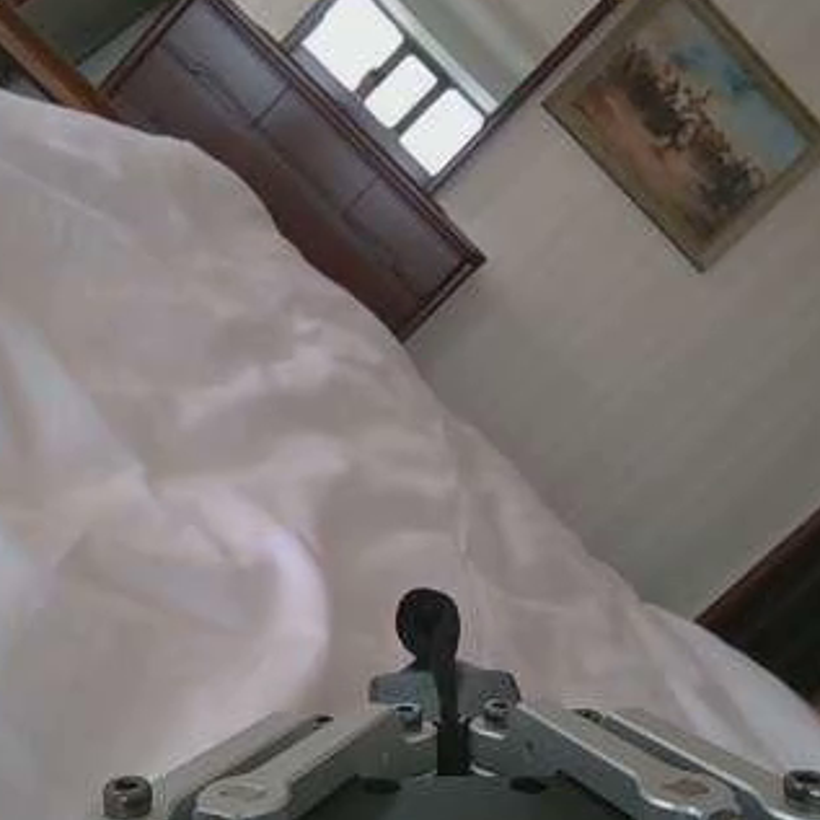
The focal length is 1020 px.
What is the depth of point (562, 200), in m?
3.441
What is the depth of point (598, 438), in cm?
363.3
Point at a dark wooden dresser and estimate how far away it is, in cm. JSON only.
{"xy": [205, 78], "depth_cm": 288.3}
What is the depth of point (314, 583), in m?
0.383
